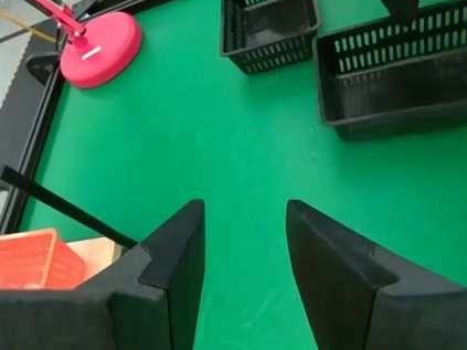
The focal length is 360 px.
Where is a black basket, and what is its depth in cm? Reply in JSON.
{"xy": [426, 75], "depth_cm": 33.8}
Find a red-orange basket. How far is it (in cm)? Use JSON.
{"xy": [19, 261], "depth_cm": 34.4}
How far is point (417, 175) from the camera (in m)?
0.305
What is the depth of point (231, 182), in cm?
37.6
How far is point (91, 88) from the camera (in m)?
0.566
